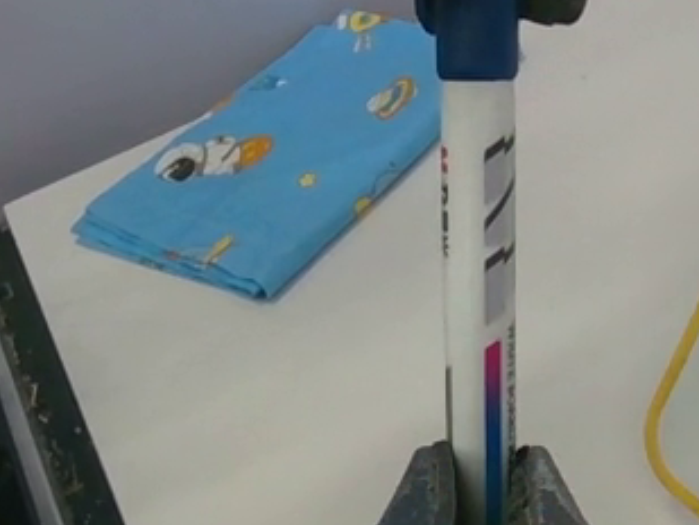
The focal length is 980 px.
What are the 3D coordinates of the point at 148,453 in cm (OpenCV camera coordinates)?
(-10.1, 9.8, 51.2)

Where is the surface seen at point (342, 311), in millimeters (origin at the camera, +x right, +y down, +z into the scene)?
(-2, 28, 554)

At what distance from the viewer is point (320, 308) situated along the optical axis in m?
0.562

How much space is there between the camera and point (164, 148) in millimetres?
722

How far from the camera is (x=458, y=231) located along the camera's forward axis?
5.23 inches

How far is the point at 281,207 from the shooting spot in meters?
0.624

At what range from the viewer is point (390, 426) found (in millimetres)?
479

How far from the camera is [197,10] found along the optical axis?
0.775 metres

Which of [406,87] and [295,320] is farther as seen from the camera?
[406,87]

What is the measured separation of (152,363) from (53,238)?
0.548ft

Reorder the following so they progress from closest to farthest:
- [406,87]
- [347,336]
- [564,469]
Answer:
[564,469] → [347,336] → [406,87]

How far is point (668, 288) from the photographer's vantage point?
0.496 metres

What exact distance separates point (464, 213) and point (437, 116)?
21.09 inches

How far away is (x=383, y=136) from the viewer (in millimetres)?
653

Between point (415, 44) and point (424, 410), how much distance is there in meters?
0.351

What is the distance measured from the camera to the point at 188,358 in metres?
0.559

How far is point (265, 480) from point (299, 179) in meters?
0.230

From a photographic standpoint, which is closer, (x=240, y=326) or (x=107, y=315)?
(x=240, y=326)

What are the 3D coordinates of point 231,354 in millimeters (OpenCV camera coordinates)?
(-63, 51, 551)

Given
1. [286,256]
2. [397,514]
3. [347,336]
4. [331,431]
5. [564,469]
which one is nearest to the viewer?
[397,514]

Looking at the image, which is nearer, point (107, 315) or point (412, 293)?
point (412, 293)

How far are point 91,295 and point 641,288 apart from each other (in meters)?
0.333

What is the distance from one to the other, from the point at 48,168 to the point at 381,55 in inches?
10.49
